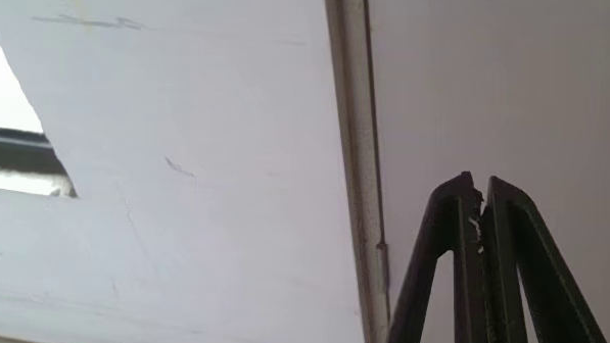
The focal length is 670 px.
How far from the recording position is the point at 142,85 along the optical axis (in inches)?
31.70

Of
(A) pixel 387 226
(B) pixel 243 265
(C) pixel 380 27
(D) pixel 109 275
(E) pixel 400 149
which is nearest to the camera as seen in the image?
(C) pixel 380 27

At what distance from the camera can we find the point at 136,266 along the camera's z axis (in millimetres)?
1063

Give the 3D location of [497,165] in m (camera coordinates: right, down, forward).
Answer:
(0.223, -0.008, 0.756)

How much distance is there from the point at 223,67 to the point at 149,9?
9.1 centimetres

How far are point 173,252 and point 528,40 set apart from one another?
1.964 ft

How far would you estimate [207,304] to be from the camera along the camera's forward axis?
1.075 meters

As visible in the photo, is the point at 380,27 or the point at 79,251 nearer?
the point at 380,27

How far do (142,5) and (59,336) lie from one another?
781 millimetres

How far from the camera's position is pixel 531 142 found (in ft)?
2.379

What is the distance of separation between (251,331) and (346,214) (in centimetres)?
35.1

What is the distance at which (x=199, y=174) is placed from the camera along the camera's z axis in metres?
0.878

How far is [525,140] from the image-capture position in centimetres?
72.5

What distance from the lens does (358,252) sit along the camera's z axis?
35.40 inches

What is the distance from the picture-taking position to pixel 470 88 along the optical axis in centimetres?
70.7

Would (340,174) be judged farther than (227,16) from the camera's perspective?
Yes

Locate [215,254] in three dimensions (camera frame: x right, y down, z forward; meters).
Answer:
(-0.125, 0.120, 0.982)

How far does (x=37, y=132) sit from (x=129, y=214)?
0.590 feet

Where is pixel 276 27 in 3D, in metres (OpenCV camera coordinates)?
(-0.026, -0.145, 0.700)

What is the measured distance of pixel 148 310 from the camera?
1.138 metres

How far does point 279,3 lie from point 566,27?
0.923ft

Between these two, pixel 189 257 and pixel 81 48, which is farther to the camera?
pixel 189 257

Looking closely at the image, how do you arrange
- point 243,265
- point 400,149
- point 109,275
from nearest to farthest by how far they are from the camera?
point 400,149 → point 243,265 → point 109,275
